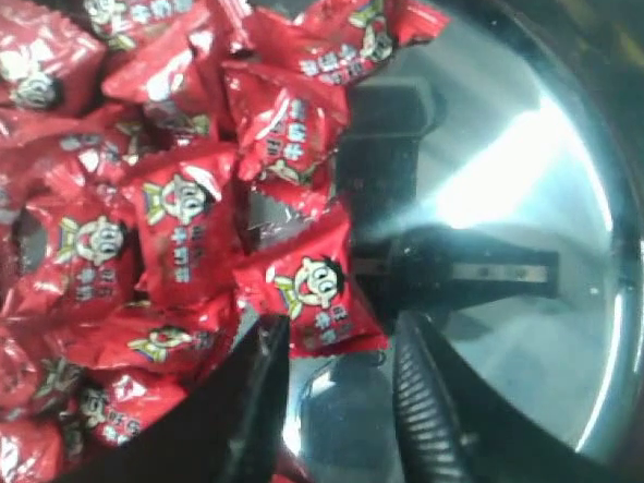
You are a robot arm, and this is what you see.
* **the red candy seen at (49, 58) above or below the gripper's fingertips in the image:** above
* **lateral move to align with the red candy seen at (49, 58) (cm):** left 6.1
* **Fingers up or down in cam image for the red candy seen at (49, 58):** up
